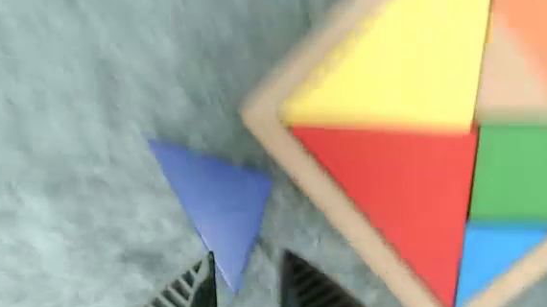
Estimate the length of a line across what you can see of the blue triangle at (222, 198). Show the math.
True size: about 3.4 cm
Endpoints: (189, 218), (267, 174)
Size in the image = sqrt((267 - 189)^2 + (218 - 174)^2) = 90 px
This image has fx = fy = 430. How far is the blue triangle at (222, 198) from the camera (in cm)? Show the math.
Depth = focal length * true size / size in the image = 430 * 3.4 / 90 = 16.2 cm
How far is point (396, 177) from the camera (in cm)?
15.7
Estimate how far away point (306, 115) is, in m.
0.152
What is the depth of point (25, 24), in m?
0.155
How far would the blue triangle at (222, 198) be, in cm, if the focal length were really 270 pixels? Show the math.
Depth = focal length * true size / size in the image = 270 * 3.4 / 90 = 10.2 cm
